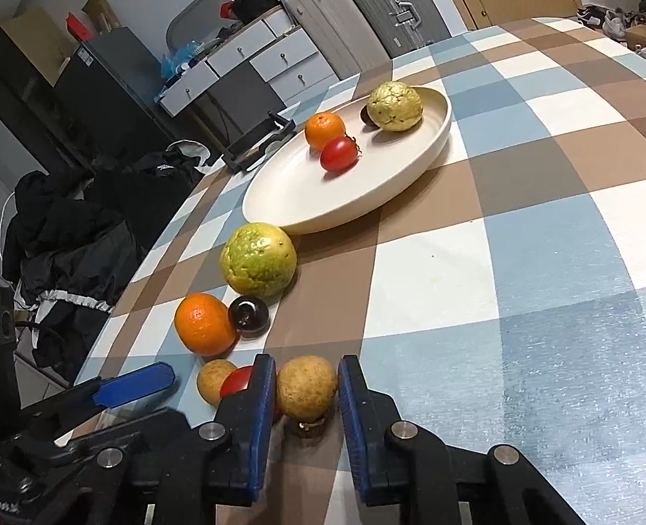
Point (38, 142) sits 210cm from the camera.
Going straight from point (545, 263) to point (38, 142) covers 348cm.
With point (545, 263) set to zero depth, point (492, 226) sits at 3cm.
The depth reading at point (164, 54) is 208cm.
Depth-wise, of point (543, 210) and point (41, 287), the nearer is point (543, 210).
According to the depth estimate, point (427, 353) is 14cm from the camera.
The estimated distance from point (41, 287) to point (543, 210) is 99cm.
